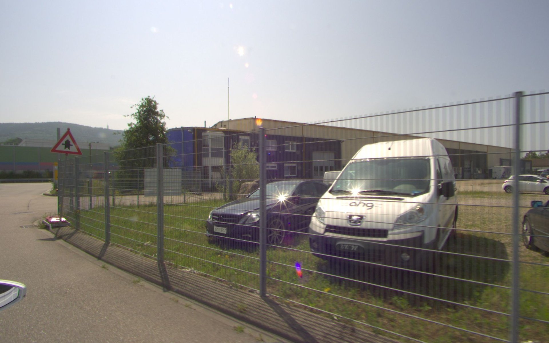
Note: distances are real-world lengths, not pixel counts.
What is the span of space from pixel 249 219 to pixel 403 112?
3932 millimetres

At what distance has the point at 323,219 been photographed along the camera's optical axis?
181 inches

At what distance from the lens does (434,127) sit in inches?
95.4

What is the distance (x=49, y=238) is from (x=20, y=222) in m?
3.29

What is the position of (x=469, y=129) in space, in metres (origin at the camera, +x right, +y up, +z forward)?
(1.58, 0.37, 2.28)

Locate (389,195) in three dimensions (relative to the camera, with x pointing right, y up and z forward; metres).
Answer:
(1.72, -0.28, 4.21)

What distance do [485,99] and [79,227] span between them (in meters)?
9.78

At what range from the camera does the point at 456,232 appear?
660cm

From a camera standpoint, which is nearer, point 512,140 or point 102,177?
point 512,140

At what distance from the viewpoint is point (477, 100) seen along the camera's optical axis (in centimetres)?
222

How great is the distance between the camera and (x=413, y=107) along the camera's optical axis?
2.46 meters

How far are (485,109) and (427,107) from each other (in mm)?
428

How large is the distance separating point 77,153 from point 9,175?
210 feet

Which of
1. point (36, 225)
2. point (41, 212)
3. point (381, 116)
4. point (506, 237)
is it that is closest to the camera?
point (381, 116)

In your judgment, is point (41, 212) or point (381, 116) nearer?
point (381, 116)

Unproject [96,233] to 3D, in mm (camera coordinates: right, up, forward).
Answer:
(-4741, -1463, 7451)

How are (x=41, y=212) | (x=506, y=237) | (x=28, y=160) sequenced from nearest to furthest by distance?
1. (x=506, y=237)
2. (x=41, y=212)
3. (x=28, y=160)

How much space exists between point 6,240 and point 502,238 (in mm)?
11976

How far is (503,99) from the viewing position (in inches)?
83.3

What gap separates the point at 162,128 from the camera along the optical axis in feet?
102

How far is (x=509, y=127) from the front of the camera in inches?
82.1

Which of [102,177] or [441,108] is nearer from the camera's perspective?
[441,108]

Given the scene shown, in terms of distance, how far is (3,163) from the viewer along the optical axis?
54512 mm
